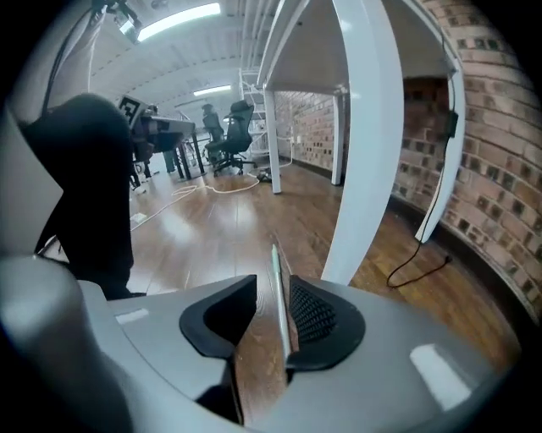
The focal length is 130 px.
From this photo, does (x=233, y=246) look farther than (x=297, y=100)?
No

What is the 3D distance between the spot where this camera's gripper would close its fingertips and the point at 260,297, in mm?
260

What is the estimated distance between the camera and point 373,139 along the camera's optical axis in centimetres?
11.1

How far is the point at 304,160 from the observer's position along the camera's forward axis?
1524 millimetres

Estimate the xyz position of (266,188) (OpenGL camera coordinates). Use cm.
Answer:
(-4.9, 20.4, -102.4)

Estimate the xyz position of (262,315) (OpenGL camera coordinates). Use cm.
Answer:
(-2.5, -24.6, -25.9)

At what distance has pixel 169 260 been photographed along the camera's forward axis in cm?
42.7

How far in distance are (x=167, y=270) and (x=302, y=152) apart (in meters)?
1.696

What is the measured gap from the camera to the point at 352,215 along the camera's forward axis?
173mm

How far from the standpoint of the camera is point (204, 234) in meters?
0.562

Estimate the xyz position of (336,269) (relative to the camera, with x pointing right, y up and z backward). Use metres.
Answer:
(0.128, -0.113, -0.227)

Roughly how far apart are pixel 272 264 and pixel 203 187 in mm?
1228

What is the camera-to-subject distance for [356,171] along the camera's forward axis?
151 mm

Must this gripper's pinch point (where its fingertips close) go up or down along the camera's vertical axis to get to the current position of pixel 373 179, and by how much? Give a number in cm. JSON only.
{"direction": "up", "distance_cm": 9.3}

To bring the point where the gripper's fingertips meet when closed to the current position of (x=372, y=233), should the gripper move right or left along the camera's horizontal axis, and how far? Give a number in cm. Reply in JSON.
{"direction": "right", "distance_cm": 15.5}

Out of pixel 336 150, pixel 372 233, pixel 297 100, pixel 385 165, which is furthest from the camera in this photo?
pixel 297 100

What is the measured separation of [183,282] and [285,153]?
2.273m

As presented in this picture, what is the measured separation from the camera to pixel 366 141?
0.122 metres

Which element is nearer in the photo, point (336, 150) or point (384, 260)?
point (384, 260)

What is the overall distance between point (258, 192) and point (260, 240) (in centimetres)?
53.4

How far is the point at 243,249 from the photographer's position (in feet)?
1.525

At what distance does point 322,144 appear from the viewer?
3.563 ft

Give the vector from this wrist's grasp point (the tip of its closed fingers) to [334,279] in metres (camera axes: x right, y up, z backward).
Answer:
(0.137, -0.086, -0.127)

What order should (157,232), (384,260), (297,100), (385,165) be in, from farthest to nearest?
(297,100), (157,232), (384,260), (385,165)

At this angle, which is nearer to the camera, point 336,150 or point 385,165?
point 385,165

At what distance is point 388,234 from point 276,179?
2.307 ft

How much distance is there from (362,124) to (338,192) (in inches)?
31.63
